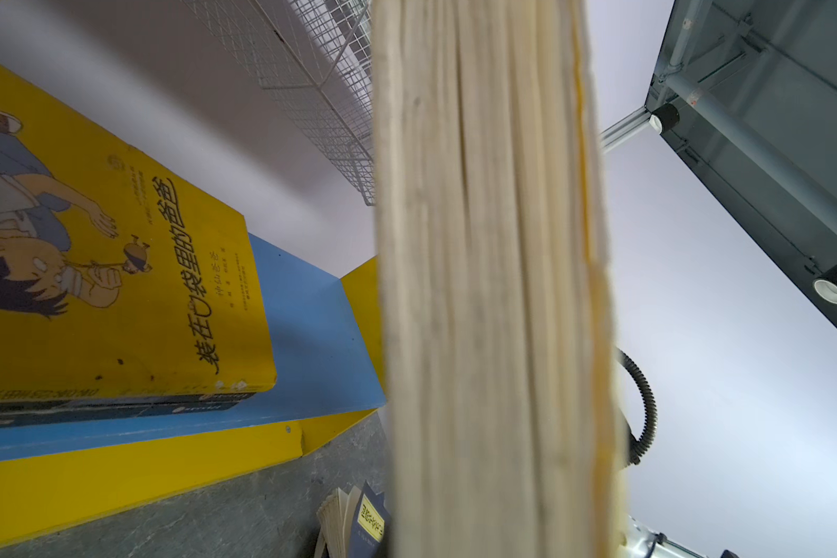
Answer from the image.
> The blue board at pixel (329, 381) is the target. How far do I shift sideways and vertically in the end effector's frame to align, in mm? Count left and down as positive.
[145, 222]
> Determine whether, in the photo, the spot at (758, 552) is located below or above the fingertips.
below
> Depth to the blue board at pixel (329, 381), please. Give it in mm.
404
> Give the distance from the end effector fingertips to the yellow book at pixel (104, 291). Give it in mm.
191
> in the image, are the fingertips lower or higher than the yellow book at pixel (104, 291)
lower
